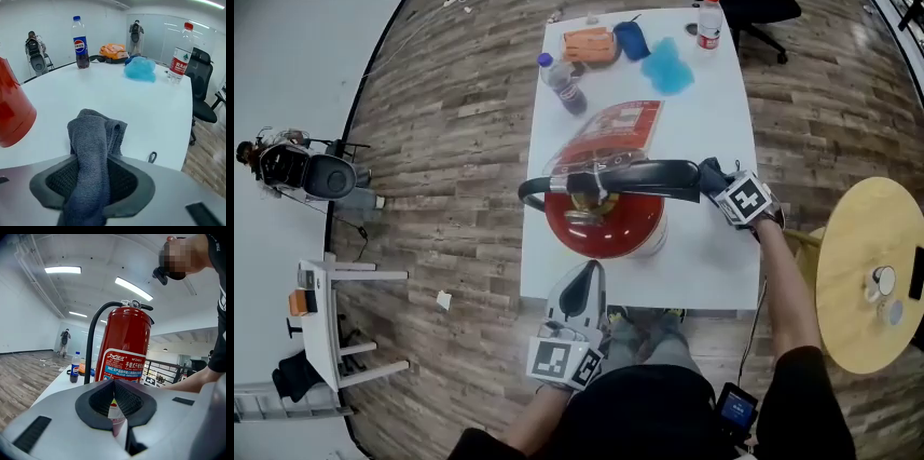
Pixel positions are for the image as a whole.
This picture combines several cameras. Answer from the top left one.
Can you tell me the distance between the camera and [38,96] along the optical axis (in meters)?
0.206

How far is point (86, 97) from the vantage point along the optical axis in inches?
8.34

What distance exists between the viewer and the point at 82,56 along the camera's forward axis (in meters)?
0.332

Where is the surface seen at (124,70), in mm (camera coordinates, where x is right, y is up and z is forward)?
(51, 169, 326)

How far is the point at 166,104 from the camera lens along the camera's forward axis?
21.6 centimetres

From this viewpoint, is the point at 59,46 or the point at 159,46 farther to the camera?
the point at 159,46

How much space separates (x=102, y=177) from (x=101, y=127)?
0.056 metres

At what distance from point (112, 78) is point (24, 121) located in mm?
289

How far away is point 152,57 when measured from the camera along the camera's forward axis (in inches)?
154.07

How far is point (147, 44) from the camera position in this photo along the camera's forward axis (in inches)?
143.35

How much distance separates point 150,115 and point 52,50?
374.5 centimetres

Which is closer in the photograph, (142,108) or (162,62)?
(142,108)

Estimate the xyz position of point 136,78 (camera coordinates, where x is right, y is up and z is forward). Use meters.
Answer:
(0.088, 0.123, 0.304)

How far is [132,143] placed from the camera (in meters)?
0.137

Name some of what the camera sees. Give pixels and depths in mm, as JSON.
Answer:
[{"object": "dark grey cloth", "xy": [92, 139], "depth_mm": 90}]

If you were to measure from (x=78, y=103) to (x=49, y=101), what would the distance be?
0.094 m

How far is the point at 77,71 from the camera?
13.90 inches

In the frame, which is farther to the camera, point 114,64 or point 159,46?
point 159,46
